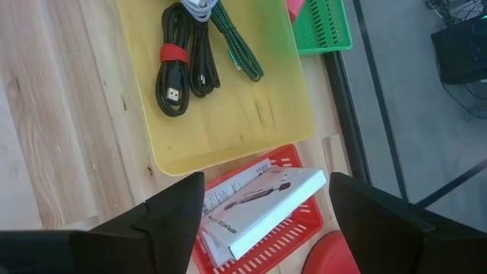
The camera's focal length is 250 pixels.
Find: distance between gripper tips and the white box at pixel (265, 199). Answer in m. Digits only.

0.137

For alignment with the red basket at pixel (281, 233), what lateral step should the arm take (m)? Digits only. Positive means right.

+0.035

vertical gripper-frame offset to the red basket at pixel (281, 233) (m)? Digits only. Use signs: + is up.

-0.160

